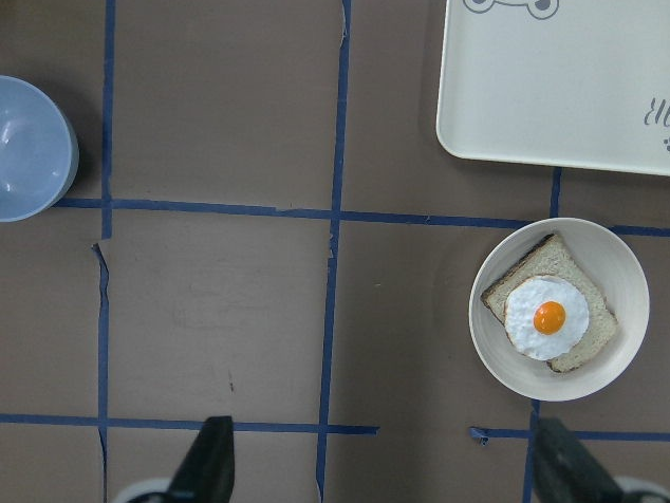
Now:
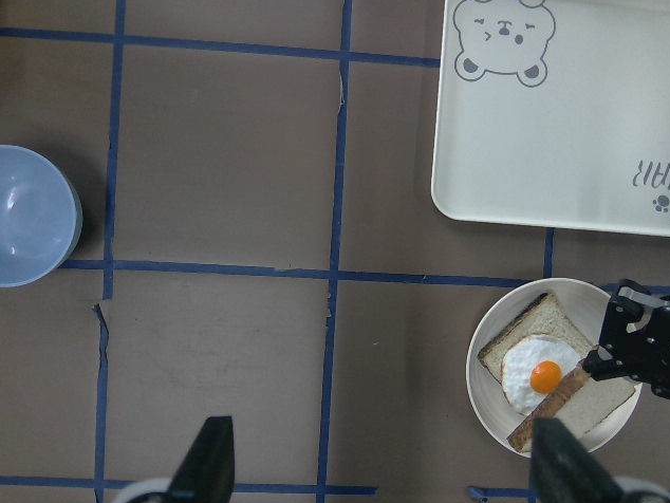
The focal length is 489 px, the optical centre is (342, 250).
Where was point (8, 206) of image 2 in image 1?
[4, 141]
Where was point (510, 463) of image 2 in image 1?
[512, 403]
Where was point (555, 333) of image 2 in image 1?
[560, 274]
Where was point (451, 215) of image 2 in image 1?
[457, 153]
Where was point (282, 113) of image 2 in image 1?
[282, 46]
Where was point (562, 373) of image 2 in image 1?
[566, 314]
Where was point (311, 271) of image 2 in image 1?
[312, 210]
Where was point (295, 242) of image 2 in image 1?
[296, 181]
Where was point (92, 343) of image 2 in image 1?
[92, 283]
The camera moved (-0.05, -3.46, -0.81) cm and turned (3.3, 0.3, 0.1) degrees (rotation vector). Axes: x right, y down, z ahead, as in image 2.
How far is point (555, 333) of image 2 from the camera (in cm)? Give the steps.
In image 1: (560, 274)
Lens distortion: small
Corrected for the turn = (560, 274) rotated by (-3.3, -0.3, -0.1) degrees = (558, 302)
Disparity in y = 302 - 333 = -31 px
Pixels from centre = 302 - 250 = 52 px
Depth = (focal length * move down - pixels from centre * move ahead) / disparity = (489 * (-3.46) - 52 * (-0.81)) / (-31) = (-1691.94 - (-42.12)) / (-31) = -1649.82 / (-31) = 53.2 cm
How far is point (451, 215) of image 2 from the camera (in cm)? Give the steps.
In image 1: (457, 153)
Lens distortion: small
Corrected for the turn = (457, 153) rotated by (-3.3, -0.3, -0.1) degrees = (453, 182)
Disparity in y = 182 - 215 = -33 px
Pixels from centre = 182 - 250 = -68 px
Depth = (focal length * move down - pixels from centre * move ahead) / disparity = (489 * (-3.46) - (-68) * (-0.81)) / (-33) = (-1691.94 - 55.08) / (-33) = -1747.02 / (-33) = 52.9 cm
